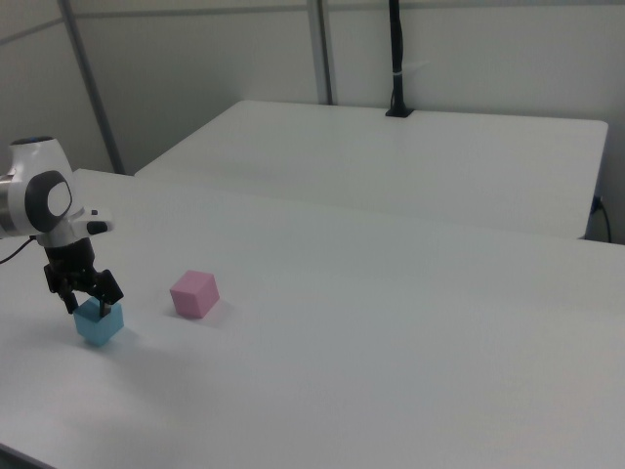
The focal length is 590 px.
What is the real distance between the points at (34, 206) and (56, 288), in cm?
28.5
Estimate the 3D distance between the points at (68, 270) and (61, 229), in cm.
8.1
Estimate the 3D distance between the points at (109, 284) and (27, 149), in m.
0.270
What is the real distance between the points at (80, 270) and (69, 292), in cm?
10.1
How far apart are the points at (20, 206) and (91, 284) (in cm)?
24.2
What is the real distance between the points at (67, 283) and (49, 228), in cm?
19.3
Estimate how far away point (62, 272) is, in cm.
103.2
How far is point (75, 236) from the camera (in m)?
1.011
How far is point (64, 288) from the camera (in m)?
1.086
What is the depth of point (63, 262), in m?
1.023
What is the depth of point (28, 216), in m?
0.875
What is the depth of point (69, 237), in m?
1.004
